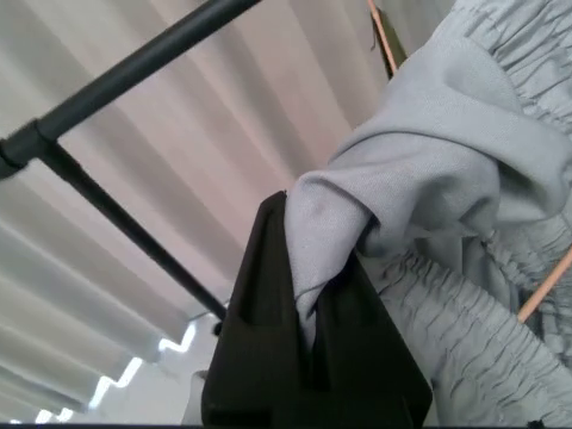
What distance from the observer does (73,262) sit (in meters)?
1.261

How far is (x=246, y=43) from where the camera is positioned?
103.2 cm

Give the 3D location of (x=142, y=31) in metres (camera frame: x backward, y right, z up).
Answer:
(-0.910, -0.349, 0.445)

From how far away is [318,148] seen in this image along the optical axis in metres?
1.279

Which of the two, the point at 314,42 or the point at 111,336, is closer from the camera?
the point at 314,42

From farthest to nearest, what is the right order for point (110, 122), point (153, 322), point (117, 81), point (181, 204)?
point (153, 322), point (181, 204), point (110, 122), point (117, 81)

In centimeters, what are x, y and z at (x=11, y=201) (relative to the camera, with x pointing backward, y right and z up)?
(-110.0, -83.0, 3.8)

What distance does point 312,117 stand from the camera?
1.210 metres

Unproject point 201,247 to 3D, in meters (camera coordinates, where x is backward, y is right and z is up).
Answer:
(-1.349, -0.299, -0.116)

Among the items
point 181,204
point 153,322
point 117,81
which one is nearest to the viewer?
point 117,81

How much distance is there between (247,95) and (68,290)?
91.6cm

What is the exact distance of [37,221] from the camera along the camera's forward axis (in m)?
1.164

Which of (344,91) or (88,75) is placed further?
(344,91)

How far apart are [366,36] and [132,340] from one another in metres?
1.395

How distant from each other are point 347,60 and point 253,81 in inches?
10.96

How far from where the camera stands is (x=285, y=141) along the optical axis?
1.226m

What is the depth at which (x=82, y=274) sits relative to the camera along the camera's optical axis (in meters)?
1.289

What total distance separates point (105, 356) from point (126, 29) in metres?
1.278

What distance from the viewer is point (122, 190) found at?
1.143 m

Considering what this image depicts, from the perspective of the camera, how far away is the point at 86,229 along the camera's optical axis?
4.166 ft

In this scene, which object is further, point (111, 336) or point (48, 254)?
point (111, 336)

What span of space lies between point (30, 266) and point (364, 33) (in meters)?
1.259

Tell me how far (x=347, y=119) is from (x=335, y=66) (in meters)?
0.176
